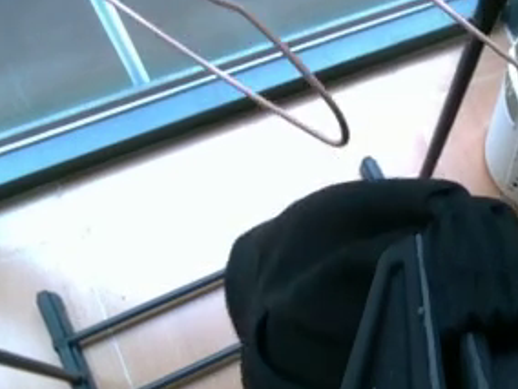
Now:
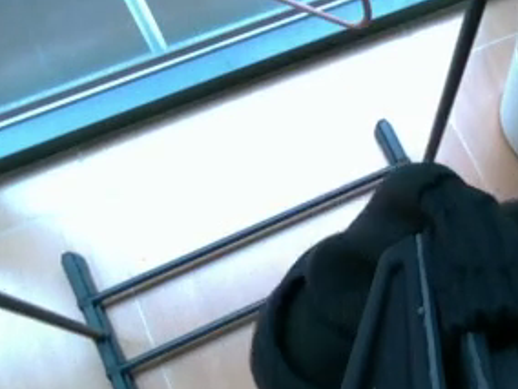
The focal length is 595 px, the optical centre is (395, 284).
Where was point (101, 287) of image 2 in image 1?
[78, 327]
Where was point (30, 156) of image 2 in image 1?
[5, 191]
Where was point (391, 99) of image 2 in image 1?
[377, 137]
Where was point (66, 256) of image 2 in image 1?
[42, 295]
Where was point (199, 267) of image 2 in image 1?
[180, 306]
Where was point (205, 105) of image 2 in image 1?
[188, 140]
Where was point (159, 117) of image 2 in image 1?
[141, 153]
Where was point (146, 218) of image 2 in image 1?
[126, 255]
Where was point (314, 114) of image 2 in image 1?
[299, 150]
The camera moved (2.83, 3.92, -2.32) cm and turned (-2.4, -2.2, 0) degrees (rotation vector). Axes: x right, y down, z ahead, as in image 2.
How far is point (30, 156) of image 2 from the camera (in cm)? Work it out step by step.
In image 1: (5, 191)
Lens distortion: too large to triangulate
Depth by eye ≈ 172.2 cm
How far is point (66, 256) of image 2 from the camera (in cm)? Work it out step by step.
In image 1: (42, 295)
Lens distortion: too large to triangulate
Depth by eye ≈ 162.4 cm
